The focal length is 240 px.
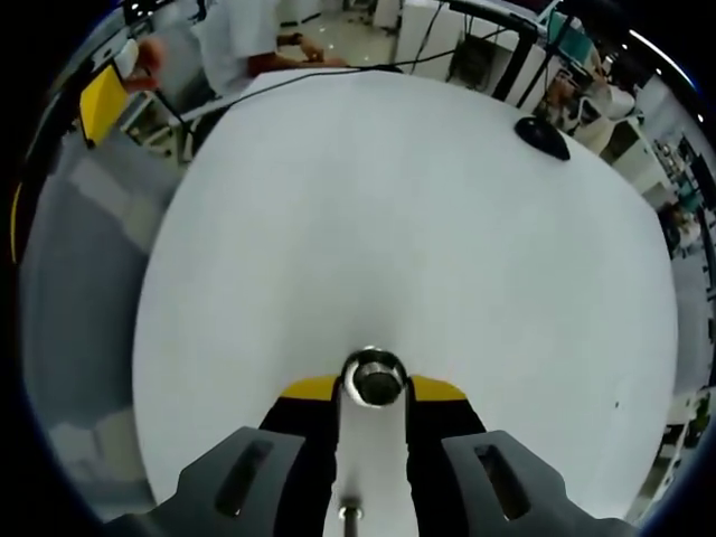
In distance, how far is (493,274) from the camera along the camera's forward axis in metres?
0.181

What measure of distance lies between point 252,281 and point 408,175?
16.4 centimetres

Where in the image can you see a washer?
[374, 378]

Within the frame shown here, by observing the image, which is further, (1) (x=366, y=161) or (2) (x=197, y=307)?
(1) (x=366, y=161)

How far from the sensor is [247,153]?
206 mm

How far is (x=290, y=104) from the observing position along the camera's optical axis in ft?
0.765

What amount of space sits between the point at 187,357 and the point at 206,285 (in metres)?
0.064

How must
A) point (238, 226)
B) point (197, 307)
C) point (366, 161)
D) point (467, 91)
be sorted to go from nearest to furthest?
point (197, 307) < point (238, 226) < point (366, 161) < point (467, 91)

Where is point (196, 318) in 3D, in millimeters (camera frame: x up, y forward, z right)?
(-37, 157, -140)

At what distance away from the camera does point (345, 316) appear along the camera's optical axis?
0.166 m

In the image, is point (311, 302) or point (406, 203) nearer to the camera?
point (311, 302)

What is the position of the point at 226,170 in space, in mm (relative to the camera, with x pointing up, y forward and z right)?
(107, 200, -145)

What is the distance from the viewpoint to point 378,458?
136 mm

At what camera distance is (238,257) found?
0.571 feet

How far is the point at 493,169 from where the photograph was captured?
0.216m

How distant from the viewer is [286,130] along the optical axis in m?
0.217

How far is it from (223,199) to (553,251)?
0.337 metres

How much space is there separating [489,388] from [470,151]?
0.238 metres
